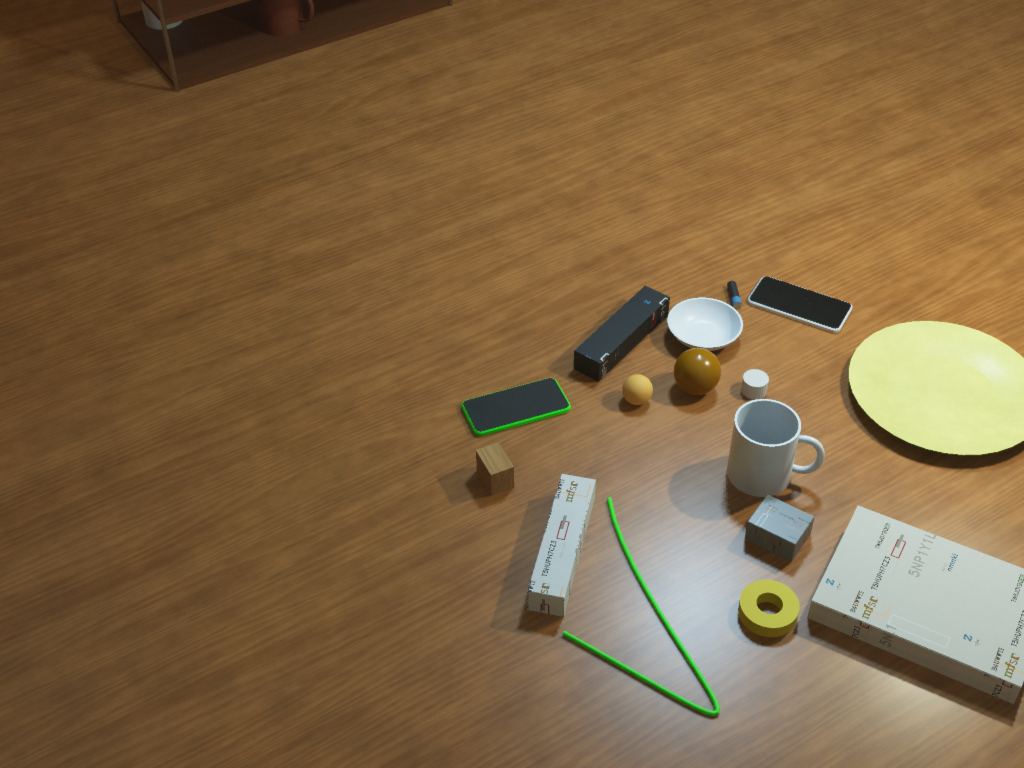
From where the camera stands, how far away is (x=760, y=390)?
185.1 centimetres

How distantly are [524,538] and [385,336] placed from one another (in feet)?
1.436

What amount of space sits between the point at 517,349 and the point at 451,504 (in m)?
0.311

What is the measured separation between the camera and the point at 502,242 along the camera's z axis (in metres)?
2.124

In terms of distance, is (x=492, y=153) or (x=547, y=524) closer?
(x=547, y=524)

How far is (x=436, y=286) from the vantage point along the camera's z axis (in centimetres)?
204.7

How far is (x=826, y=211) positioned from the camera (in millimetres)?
2174

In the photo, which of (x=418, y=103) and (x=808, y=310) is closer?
(x=808, y=310)

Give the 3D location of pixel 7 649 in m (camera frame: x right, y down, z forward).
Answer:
(-0.603, 0.317, 1.575)

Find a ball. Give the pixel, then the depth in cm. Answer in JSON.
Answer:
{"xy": [637, 389], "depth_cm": 182.8}

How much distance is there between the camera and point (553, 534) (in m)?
1.642

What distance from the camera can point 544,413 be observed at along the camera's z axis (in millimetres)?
1836

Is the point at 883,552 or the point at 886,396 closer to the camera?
the point at 883,552

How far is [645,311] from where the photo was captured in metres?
1.944

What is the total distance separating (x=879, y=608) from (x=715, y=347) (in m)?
0.486

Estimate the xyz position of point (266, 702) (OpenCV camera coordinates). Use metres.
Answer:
(-0.283, 0.367, 1.519)

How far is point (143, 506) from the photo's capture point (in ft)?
5.685

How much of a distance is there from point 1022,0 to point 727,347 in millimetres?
1254
